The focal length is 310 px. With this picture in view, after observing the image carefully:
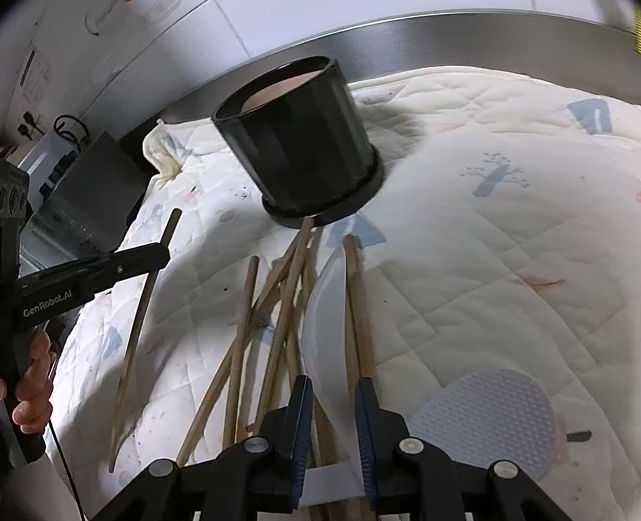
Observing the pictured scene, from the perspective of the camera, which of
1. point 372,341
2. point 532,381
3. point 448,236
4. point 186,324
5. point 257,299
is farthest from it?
point 186,324

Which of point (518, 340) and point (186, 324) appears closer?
point (518, 340)

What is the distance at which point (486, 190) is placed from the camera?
204mm

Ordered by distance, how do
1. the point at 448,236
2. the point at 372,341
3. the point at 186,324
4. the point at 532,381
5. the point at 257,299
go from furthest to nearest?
the point at 186,324, the point at 257,299, the point at 448,236, the point at 372,341, the point at 532,381

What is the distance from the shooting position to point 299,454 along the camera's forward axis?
67 mm

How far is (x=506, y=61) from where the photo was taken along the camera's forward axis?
8.52 inches

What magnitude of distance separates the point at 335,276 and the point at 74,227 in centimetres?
45.2

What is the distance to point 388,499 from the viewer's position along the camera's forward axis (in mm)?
52

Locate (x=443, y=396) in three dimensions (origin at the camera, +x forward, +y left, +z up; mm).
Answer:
(135, -62, -67)

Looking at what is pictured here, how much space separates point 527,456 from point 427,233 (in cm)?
15.1

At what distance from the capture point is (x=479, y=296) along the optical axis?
161mm

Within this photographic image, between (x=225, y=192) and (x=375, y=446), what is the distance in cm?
33.5

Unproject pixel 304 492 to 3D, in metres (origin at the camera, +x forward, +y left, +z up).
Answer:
(0.117, 0.009, -0.109)

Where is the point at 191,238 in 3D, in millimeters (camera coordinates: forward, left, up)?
(323, 141, 28)

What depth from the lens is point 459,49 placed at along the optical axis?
0.753 ft

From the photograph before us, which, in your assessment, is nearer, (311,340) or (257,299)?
(311,340)

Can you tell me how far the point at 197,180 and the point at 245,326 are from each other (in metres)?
0.29

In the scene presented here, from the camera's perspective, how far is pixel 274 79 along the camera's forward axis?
0.24m

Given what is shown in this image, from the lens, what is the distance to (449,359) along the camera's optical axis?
0.15m

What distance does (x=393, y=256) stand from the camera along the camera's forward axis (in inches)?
7.99

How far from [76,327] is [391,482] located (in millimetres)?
479

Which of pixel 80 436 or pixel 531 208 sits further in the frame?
pixel 80 436

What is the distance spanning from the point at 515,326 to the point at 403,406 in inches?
2.95
